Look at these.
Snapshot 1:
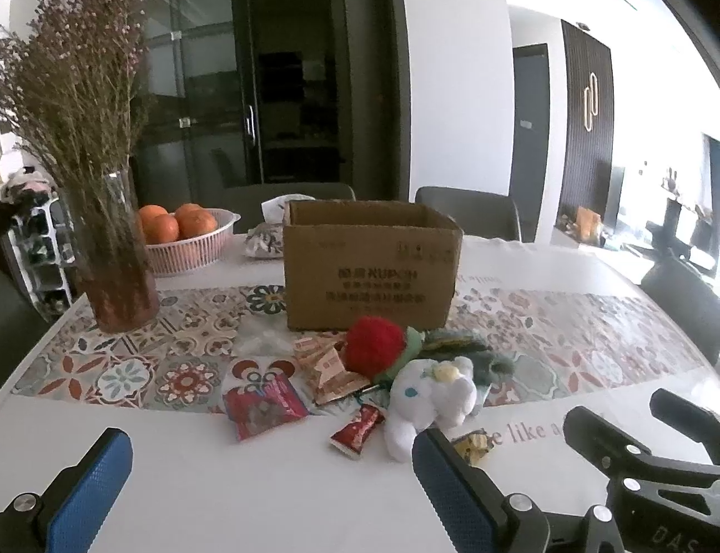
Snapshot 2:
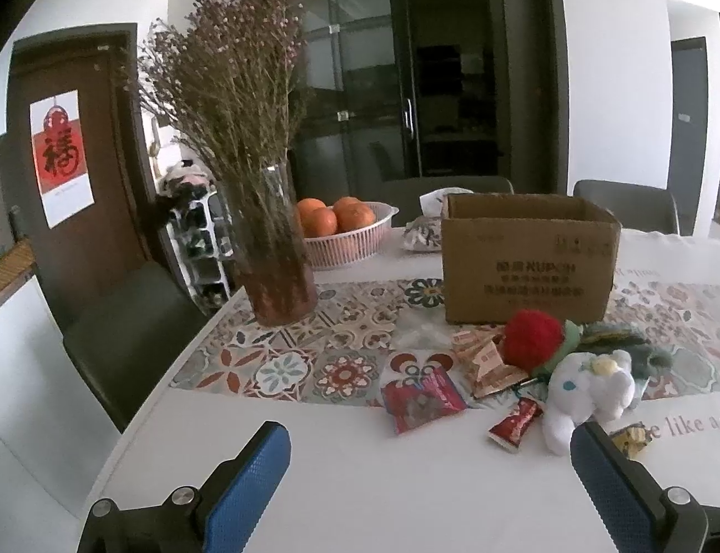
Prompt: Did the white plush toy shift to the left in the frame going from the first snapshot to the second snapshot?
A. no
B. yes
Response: A

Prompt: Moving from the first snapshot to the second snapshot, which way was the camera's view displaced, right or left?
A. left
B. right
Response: A

